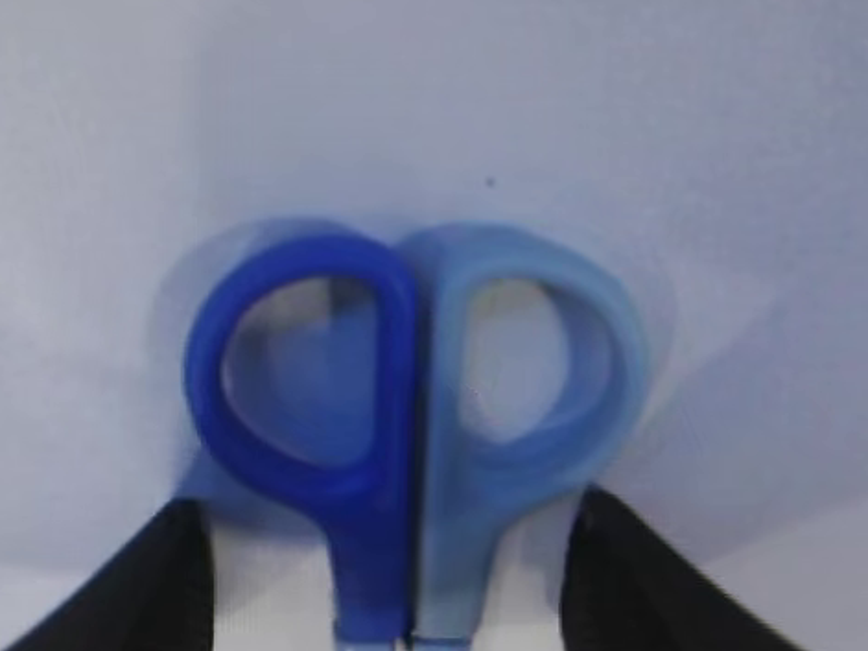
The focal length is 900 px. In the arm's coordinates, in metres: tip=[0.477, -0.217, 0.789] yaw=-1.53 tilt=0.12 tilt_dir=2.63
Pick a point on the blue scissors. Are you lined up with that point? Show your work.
Blue scissors: at (410, 478)
Going straight down, the gripper lands at: (384, 521)
Offset right in the picture ≈ 0.003 m
Offset up in the picture ≈ 0.012 m
Picture right, in the arm's axes = (cos(yaw), sin(yaw)) = (cos(-1.53), sin(-1.53)) = (0.041, -0.999)
Picture up, in the arm's axes = (-sin(yaw), cos(yaw)) = (0.999, 0.041)
Move = offset right × picture right + offset up × picture up = 0.003 × (0.041, -0.999) + 0.012 × (0.999, 0.041) = (0.012, -0.003) m
Goal = tip + move = (0.477, -0.217) + (0.012, -0.003) = (0.489, -0.220) m
Length of the move = √(0.012² + (-0.003)²) = 0.012 m
Lined up (within 0.02 m)? 0.012 < 0.02, so yes
